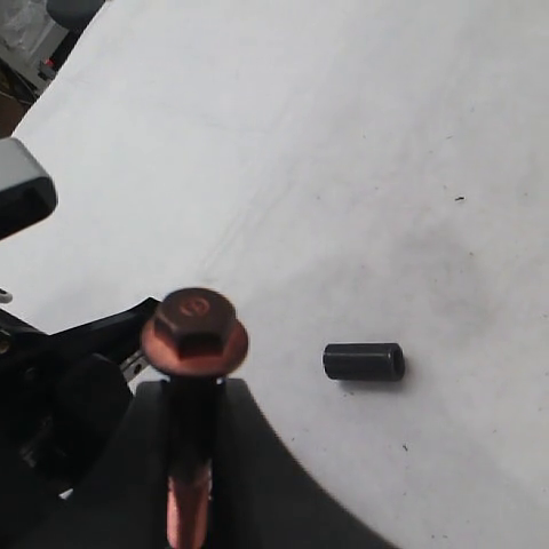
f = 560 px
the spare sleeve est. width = 17 mm
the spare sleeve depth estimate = 261 mm
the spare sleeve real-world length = 37 mm
